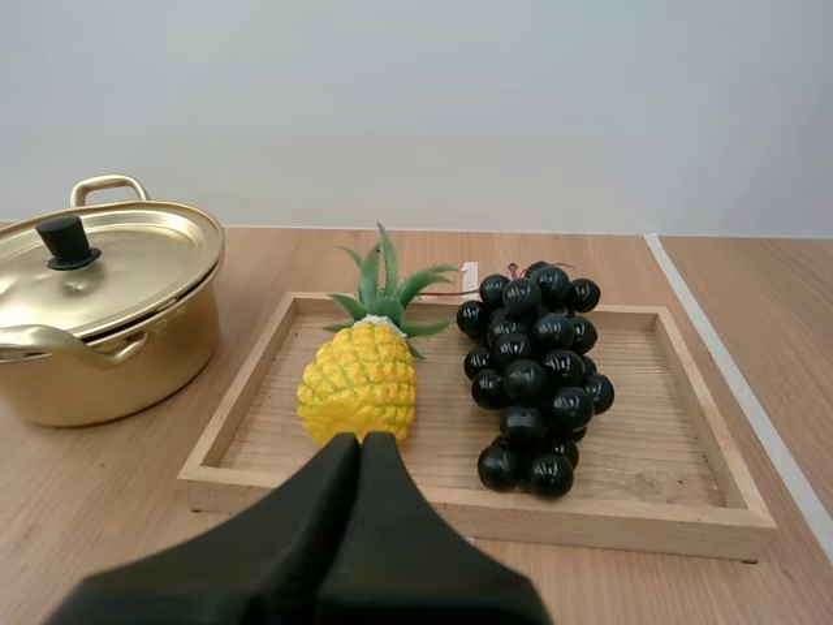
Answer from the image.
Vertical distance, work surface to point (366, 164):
6.4 cm.
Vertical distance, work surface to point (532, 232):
0.0 cm.
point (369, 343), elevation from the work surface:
6.5 cm.
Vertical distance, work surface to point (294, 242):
0.0 cm.
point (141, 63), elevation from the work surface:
15.0 cm.
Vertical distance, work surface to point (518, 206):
2.5 cm.
